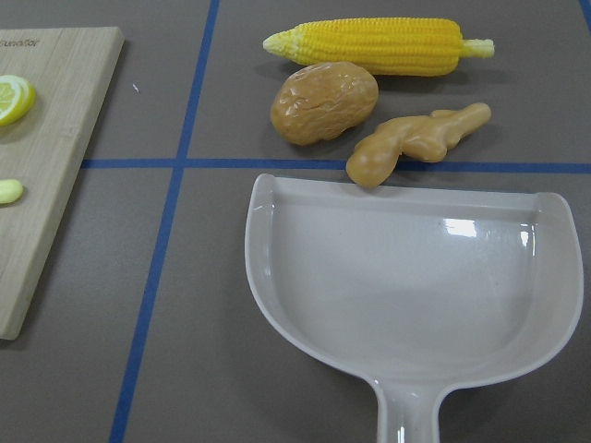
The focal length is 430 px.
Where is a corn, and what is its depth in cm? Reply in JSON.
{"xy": [386, 45], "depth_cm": 38.1}
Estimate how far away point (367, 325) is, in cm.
31.0
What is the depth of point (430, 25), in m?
0.38
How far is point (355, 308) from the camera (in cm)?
31.6
